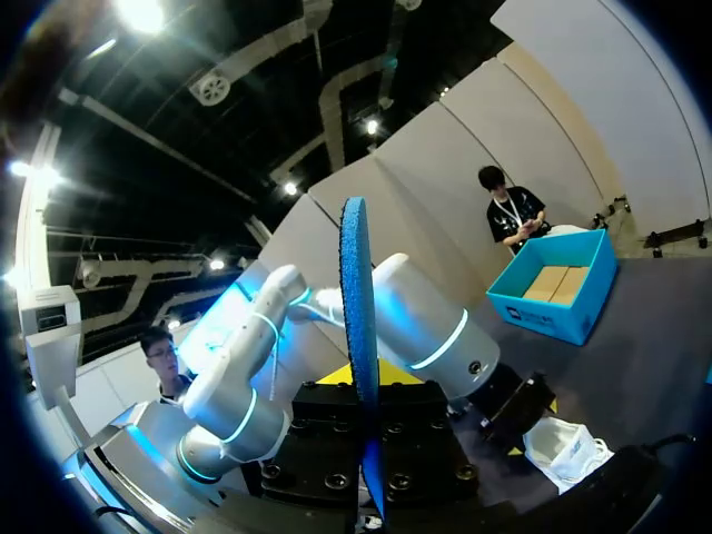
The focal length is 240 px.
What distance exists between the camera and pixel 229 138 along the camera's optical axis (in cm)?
318.5

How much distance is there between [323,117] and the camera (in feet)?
13.89

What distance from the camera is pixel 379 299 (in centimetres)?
24.7

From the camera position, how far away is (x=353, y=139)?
17.172 feet

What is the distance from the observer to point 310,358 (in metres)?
1.98

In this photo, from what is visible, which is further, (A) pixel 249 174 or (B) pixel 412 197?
(A) pixel 249 174

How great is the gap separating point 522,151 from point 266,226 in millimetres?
5788

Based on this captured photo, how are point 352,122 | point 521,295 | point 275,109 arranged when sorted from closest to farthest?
point 521,295, point 275,109, point 352,122

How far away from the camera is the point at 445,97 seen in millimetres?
1572

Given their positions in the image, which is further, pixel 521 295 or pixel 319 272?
pixel 319 272

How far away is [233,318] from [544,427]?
2.10 m

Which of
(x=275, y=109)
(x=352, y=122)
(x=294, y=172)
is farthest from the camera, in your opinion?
(x=294, y=172)

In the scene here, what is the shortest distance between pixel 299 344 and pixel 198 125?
3.80 meters

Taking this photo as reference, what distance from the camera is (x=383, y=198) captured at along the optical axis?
1808 millimetres

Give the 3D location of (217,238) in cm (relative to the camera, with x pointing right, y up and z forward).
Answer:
(-405.9, 92.3, 517.9)

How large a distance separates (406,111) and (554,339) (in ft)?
19.07

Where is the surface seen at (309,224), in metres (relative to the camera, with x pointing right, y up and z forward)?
(-0.461, 0.370, 1.688)

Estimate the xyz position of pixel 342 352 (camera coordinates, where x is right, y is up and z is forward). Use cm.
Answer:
(-27.0, -72.0, 206.0)

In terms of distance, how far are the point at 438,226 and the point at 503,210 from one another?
578 mm

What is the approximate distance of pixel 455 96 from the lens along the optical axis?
5.032 ft

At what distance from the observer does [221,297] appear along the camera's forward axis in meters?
1.72

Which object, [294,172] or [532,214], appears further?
[294,172]

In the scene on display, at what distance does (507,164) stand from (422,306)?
6.794 feet
